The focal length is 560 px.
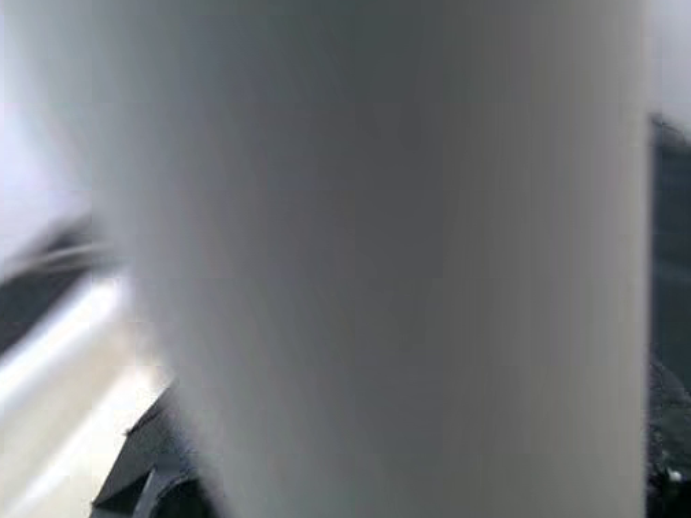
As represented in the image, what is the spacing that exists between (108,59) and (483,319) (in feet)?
0.117

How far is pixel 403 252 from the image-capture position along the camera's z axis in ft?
0.151

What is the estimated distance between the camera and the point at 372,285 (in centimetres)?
4.7

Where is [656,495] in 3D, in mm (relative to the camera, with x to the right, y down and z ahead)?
(33, 25, 60)

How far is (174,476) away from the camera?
6.6 centimetres

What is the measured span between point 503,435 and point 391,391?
0.012m

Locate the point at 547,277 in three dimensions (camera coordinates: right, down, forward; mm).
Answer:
(17, 2, 48)

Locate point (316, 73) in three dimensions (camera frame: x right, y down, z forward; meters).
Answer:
(-0.002, -0.014, 0.041)

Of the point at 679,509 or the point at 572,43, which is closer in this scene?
the point at 572,43

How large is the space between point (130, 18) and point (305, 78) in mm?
13

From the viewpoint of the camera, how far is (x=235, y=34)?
4.1cm

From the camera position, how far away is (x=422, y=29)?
40mm

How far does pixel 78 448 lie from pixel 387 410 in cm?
34.8

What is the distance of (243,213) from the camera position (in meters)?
0.046

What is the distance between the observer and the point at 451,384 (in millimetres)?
51

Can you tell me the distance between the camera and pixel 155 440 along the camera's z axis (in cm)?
7.2

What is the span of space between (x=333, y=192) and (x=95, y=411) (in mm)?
380

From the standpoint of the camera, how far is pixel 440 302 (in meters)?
0.048
